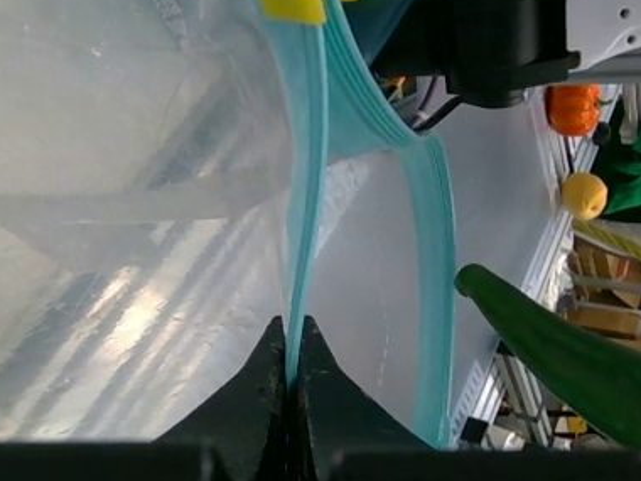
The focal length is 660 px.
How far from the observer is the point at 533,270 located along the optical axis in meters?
0.914

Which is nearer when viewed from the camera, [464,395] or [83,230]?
[83,230]

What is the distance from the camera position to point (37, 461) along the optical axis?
1.32 inches

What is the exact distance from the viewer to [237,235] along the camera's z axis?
0.428 metres

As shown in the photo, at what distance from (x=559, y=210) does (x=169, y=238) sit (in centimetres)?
73.8

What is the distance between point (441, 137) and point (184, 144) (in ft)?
1.053

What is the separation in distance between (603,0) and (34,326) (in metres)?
0.375

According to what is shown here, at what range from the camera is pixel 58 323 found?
0.325 metres

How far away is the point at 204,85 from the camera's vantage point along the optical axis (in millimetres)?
389

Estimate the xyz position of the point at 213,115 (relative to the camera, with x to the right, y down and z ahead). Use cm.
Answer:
(-6.5, -7.6, 39.9)

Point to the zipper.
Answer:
[304, 162]

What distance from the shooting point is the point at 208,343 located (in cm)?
41.7

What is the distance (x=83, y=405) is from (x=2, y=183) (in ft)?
0.411

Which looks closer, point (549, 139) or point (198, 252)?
point (198, 252)

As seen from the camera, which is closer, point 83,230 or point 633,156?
point 83,230

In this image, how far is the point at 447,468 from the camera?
3.4 centimetres

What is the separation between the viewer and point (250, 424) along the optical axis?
8.7cm

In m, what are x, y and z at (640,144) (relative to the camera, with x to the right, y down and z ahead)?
(0.639, -0.192, 1.337)
